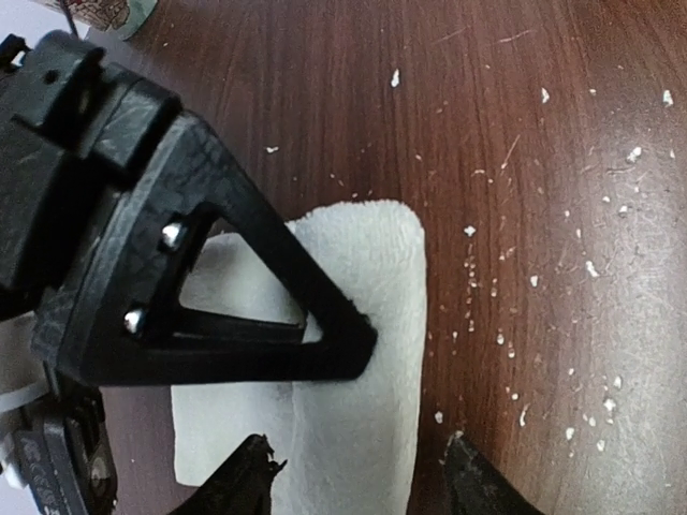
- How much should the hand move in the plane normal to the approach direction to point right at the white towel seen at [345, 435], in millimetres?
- 4 mm to the left; 21 mm down
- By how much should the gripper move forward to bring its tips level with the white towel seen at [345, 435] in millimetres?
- 25 mm
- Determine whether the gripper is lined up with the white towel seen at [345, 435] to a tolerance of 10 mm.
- no
